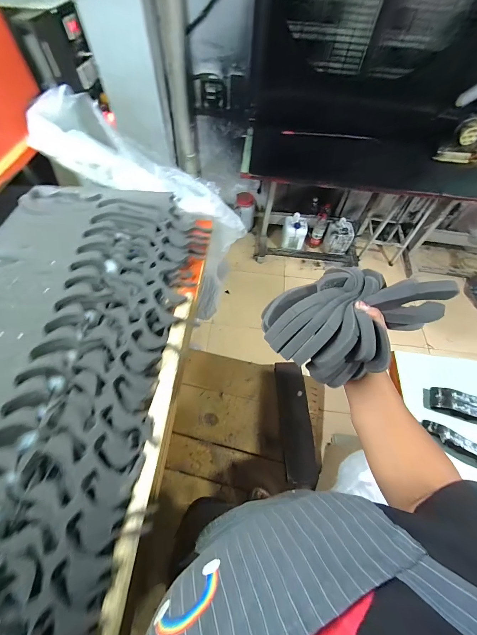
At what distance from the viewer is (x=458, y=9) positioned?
1.104m

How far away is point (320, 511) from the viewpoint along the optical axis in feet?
0.820

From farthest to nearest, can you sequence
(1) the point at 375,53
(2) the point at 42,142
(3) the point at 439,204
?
(3) the point at 439,204, (1) the point at 375,53, (2) the point at 42,142

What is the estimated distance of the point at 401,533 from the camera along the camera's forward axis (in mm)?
209

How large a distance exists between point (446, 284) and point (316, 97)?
5.747 ft

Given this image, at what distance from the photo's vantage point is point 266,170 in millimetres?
1868

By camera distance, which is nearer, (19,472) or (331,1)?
(19,472)

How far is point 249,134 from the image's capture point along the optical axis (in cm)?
162.8

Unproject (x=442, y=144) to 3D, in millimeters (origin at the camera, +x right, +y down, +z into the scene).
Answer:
(1117, -947, 1407)

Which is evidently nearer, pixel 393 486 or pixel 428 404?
pixel 393 486

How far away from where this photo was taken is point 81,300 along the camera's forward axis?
550 millimetres

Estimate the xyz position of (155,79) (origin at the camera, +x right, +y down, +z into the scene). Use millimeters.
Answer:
(-450, -1294, 1397)

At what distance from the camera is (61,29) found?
0.697 meters

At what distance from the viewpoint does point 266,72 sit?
1.440 meters

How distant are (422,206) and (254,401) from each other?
68.72 inches

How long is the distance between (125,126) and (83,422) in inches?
70.65

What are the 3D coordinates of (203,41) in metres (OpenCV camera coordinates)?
(-0.184, -1.437, 1.333)

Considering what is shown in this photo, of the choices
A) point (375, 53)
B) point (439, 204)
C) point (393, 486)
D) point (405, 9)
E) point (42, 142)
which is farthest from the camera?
point (439, 204)

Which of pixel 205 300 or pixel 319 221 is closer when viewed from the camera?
pixel 205 300

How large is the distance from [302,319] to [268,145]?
1840 mm

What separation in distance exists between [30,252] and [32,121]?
34.5 centimetres

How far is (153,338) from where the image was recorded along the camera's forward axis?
1.770 feet

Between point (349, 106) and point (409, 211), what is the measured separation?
89.7cm
